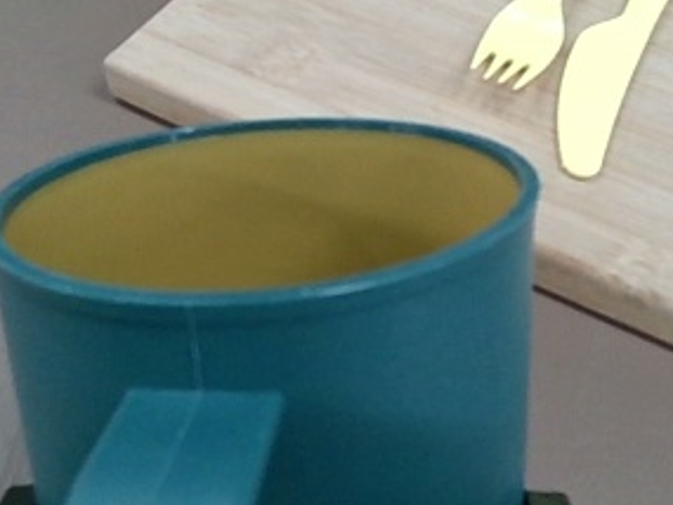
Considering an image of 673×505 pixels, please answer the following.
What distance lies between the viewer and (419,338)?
0.357ft

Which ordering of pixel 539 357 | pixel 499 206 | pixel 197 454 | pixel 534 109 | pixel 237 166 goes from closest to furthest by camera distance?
pixel 197 454
pixel 499 206
pixel 237 166
pixel 539 357
pixel 534 109

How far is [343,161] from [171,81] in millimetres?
162

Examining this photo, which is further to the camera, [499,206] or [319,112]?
[319,112]

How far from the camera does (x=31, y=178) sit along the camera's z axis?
0.140m

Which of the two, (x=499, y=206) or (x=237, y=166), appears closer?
(x=499, y=206)

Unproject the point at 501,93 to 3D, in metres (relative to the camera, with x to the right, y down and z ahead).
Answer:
(0.055, -0.053, 0.303)

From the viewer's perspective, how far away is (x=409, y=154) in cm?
15.4

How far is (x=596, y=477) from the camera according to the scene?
0.237m

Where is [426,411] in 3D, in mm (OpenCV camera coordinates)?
(11, 19, 114)

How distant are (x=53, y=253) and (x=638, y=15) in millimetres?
254

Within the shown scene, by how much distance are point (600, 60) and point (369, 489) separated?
0.764 feet

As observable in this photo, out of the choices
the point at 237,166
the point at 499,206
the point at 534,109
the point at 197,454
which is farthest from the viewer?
the point at 534,109

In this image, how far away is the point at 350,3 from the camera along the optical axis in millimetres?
333

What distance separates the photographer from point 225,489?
0.095 meters

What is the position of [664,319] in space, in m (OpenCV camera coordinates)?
(0.092, 0.019, 0.256)

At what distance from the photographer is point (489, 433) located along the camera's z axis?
0.125 meters

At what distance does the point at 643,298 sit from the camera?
256 millimetres

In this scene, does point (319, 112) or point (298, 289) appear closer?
point (298, 289)

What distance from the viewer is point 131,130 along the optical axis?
31.3cm

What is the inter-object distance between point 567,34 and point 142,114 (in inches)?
5.99

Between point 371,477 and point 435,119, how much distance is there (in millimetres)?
199

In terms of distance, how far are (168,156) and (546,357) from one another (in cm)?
14.2
